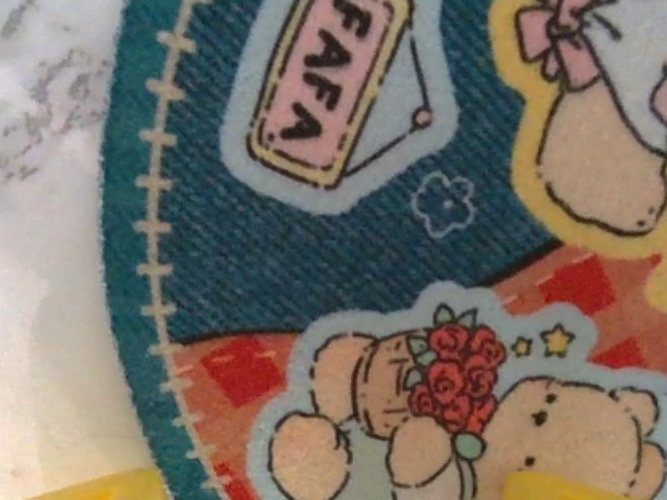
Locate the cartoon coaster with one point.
column 494, row 189
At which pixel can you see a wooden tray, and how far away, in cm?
I can't see the wooden tray here.
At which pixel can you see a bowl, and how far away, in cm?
I don't see the bowl anywhere in the frame.
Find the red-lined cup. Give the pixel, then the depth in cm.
I can't answer that: there isn't a red-lined cup in the photo.
